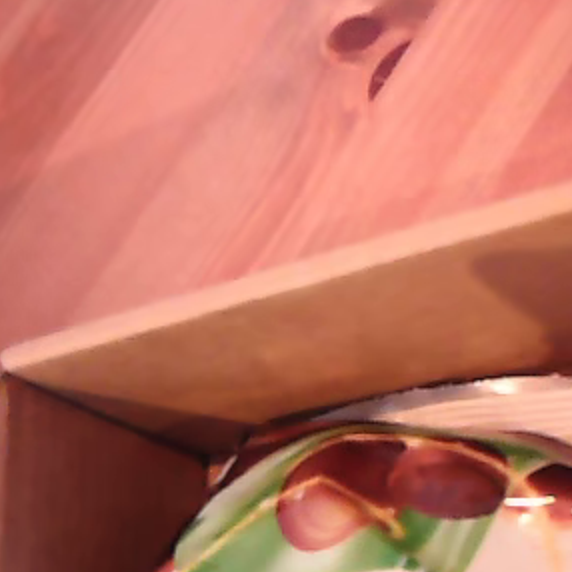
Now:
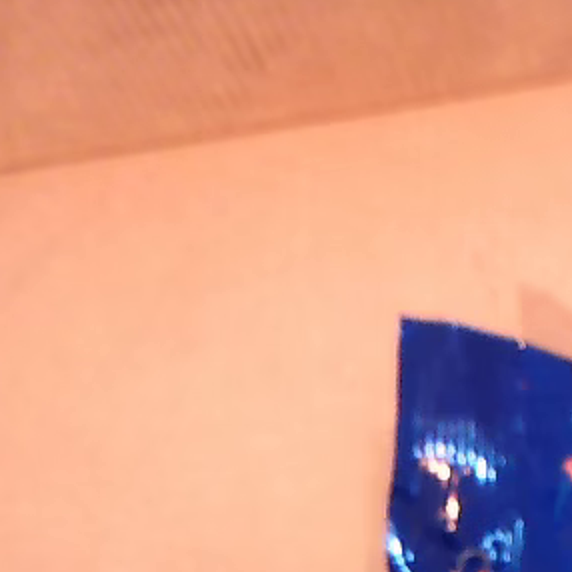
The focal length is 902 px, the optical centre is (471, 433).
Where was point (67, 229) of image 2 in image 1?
out of view
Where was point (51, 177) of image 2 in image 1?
out of view
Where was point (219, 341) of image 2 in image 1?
out of view
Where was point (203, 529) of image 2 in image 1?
out of view
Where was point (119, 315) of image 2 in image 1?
out of view
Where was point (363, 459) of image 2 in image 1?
out of view
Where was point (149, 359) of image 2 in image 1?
out of view
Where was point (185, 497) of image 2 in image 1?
out of view
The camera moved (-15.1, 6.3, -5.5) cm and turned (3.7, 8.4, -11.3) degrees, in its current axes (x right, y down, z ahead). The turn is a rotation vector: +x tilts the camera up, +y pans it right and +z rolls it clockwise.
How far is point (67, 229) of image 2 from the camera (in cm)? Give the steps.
Same point in image 1: out of view, so can't triangulate
Estimated depth ≈ 24.9 cm
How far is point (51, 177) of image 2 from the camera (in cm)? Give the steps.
Same point in image 1: out of view, so can't triangulate
Estimated depth ≈ 25.8 cm
